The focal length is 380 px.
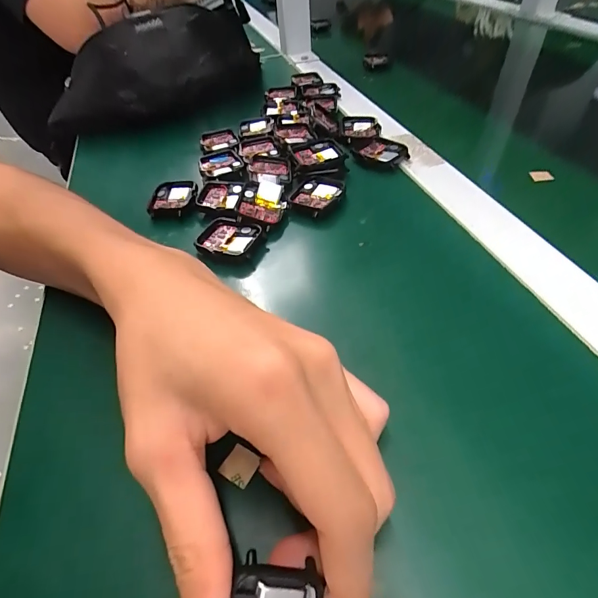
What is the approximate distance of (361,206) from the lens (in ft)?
0.990

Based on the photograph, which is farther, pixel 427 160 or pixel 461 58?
pixel 461 58

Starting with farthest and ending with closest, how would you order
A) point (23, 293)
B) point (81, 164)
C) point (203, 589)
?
point (23, 293) > point (81, 164) > point (203, 589)

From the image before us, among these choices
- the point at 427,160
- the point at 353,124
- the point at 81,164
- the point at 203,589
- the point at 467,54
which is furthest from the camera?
the point at 467,54

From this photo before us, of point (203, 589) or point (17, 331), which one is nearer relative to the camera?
point (203, 589)

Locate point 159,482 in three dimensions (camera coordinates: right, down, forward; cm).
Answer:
(-4.7, 6.1, 12.6)

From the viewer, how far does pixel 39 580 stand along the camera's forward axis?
0.149m

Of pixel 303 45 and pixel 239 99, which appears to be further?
pixel 303 45

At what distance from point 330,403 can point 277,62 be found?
595 millimetres

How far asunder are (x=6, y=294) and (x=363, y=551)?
170.6 cm

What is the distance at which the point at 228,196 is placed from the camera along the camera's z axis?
0.314 metres

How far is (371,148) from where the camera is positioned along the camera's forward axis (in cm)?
34.3

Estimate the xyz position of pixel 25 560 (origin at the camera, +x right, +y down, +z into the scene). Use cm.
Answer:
(-11.2, 10.8, 15.5)

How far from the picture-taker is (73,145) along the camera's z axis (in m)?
0.476

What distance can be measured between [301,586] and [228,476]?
0.056 metres

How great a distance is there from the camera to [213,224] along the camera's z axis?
0.287m

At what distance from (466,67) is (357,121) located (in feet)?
3.968

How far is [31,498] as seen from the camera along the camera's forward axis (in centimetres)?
17.1

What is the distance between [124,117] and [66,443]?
0.378 m

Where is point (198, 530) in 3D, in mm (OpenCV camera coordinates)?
(-32, 75, 121)

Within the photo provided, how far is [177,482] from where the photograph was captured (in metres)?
0.126

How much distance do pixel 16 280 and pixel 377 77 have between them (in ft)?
4.860

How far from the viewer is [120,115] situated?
426 millimetres
